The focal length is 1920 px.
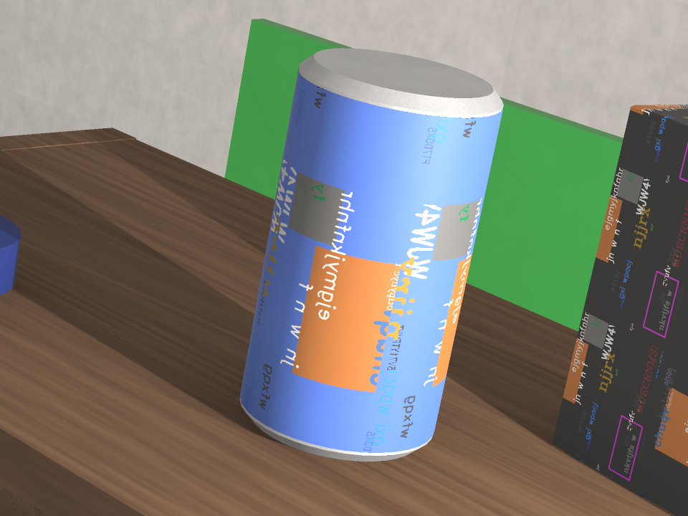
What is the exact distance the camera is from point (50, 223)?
79.4 cm

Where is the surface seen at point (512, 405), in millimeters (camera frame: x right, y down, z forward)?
(61, 53, 693)

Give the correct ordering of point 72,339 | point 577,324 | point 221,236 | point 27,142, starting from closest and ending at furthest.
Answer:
point 72,339
point 221,236
point 27,142
point 577,324

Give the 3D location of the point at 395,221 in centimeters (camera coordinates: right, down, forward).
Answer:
(1.6, -1.1, 59.0)

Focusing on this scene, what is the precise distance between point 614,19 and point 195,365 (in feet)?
12.027

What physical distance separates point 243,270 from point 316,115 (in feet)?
0.656

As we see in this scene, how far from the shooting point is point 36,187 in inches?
33.05

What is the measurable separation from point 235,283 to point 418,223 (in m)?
0.187

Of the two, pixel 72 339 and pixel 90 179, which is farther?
pixel 90 179

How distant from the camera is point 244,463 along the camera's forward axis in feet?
1.972

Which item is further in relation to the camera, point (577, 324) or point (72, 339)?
point (577, 324)

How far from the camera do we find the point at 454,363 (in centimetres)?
72.3

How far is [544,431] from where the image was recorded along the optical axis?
67.4 cm

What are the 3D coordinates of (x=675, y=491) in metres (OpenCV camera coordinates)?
(0.107, 0.075, 0.621)

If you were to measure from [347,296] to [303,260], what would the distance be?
1.8 centimetres

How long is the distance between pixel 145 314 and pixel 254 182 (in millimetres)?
1252

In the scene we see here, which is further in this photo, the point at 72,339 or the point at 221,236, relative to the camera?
the point at 221,236

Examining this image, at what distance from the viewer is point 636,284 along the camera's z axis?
629 millimetres

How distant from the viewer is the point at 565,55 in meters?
4.343

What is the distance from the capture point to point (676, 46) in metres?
4.125

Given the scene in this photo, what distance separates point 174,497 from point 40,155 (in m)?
0.352

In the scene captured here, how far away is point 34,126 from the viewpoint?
230.06 inches

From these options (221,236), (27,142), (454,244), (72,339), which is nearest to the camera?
(454,244)
